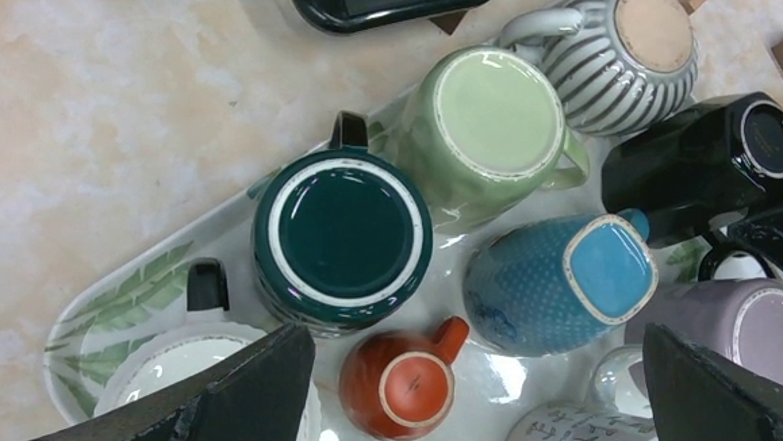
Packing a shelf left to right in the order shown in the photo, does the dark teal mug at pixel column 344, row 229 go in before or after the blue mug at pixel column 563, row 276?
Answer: Before.
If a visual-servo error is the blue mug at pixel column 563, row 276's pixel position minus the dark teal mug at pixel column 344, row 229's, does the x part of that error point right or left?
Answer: Right.
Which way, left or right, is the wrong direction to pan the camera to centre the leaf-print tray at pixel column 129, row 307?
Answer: Right.
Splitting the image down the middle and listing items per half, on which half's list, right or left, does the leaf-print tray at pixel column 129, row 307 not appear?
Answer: Right.
